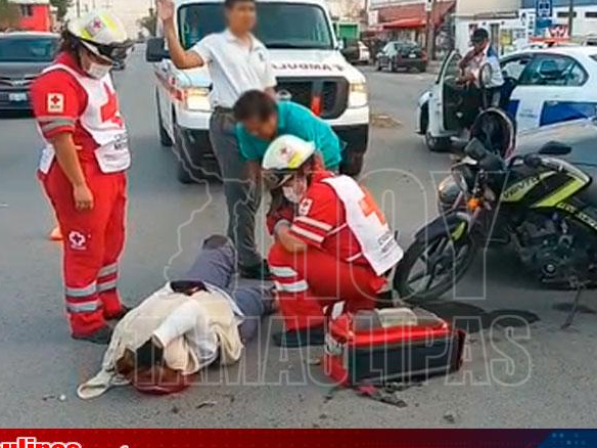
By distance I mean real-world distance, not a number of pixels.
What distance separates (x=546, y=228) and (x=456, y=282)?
654mm

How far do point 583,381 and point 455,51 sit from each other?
26.7 ft

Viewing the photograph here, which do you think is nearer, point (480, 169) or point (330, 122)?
point (480, 169)

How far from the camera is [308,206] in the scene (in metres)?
4.51

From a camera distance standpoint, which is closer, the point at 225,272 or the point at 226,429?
the point at 226,429

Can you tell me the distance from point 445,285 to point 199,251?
2103 mm

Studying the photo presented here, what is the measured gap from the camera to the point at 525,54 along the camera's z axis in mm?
10787

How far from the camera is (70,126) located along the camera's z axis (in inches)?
175

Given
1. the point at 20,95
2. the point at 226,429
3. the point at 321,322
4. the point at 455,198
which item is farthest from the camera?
the point at 20,95

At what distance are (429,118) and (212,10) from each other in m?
9.08

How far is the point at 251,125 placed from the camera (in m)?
3.86

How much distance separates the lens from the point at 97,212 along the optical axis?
470 centimetres

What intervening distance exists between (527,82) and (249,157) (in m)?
6.65

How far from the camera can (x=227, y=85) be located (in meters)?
3.93

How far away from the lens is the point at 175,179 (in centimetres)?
1018

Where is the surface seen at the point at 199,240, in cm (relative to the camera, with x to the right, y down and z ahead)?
(-80, 14, 725)

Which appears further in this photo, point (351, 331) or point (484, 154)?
point (484, 154)

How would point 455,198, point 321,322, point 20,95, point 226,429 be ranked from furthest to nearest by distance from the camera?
1. point 20,95
2. point 455,198
3. point 321,322
4. point 226,429

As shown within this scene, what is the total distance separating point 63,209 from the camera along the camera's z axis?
470cm

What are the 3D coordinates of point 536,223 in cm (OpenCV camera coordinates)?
(145, 0, 530)

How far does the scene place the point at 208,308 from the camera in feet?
14.5

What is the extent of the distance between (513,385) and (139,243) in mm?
3788

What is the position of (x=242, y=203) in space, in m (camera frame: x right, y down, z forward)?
(-0.37, -0.14, 5.83)
